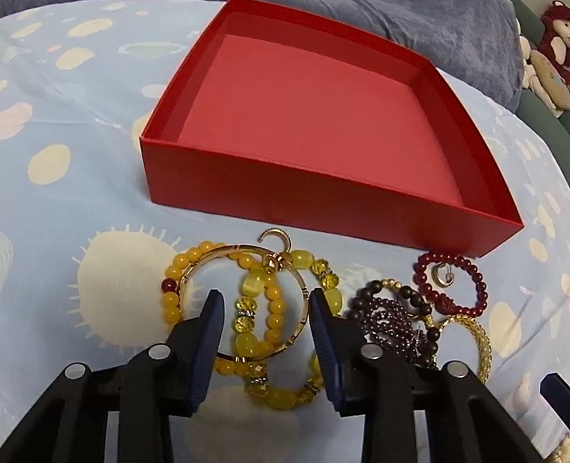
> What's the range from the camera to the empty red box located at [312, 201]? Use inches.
5.6 inches or so.
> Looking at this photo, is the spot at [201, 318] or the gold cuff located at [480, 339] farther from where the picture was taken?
The gold cuff located at [480, 339], it's more distant.
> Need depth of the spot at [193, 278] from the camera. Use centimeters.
That's 13.6 centimeters.
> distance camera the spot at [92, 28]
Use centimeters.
The spot at [92, 28] sits about 23.3 centimeters away.
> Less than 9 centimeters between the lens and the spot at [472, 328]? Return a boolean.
False
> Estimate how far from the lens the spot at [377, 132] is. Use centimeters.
Somewhere near 23.6 centimeters.
